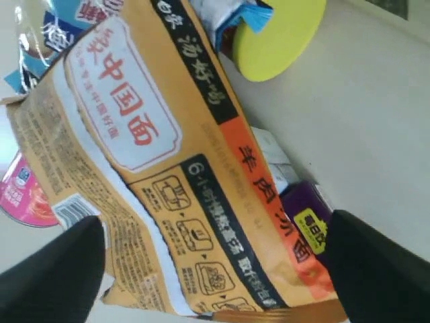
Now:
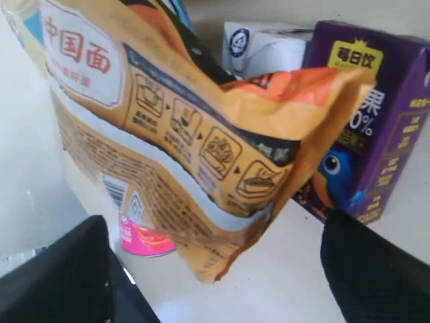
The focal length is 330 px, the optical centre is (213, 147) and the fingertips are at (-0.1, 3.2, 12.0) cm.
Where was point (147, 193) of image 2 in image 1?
[118, 238]
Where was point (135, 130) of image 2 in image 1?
[139, 196]
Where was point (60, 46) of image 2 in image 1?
[115, 91]
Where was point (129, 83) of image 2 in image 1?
[155, 171]
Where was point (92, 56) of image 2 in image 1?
[137, 123]
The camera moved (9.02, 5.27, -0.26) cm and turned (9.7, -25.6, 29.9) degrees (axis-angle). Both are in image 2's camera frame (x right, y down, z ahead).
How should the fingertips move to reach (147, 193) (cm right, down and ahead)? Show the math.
In image 1: (118, 238)
Lens distortion: small
Corrected for the turn = (118, 238) rotated by (-9.7, 25.6, -29.9) degrees = (339, 300)
Shift in x = 339 - 147 = 192 px
Pixels from centre = 339 - 213 = 126 px
Depth = (focal length × move right - pixels from centre × move ahead) / shift = (330 × 9.02 - 126 × (-0.26)) / 192 = (2976.6 - (-32.76)) / 192 = 3009.36 / 192 = 15.7 cm
Right of the camera = (x - centre x) × depth / focal length = (147 - 213) × 15.7 / 330 = -3.1 cm
Down from the camera = (y - centre y) × depth / focal length = (193 - 147) × 15.7 / 330 = 2.2 cm
From the fingertips = (right, down, depth) - fingertips = (-3.1, 2.2, 15.7) - (-0.1, 3.2, 12.0) = (-3.0, -1.0, 3.7) cm
Between the fingers? no
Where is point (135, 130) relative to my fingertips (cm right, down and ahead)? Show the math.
In image 1: (139, 196)
Lens distortion: small
Corrected for the turn = (139, 196) rotated by (-9.7, 25.6, -29.9) degrees = (335, 248)
Shift in x = 335 - 135 = 200 px
Pixels from centre = 335 - 213 = 122 px
Depth = (focal length × move right - pixels from centre × move ahead) / shift = (330 × 9.02 - 122 × (-0.26)) / 200 = (2976.6 - (-31.72)) / 200 = 3008.32 / 200 = 15.0 cm
Right of the camera = (x - centre x) × depth / focal length = (135 - 213) × 15.0 / 330 = -3.5 cm
Down from the camera = (y - centre y) × depth / focal length = (130 - 147) × 15.0 / 330 = -0.8 cm
From the fingertips = (right, down, depth) - fingertips = (-3.5, -0.8, 15.0) - (-0.1, 3.2, 12.0) = (-3.4, -4.0, 3.0) cm
Between the fingers? no
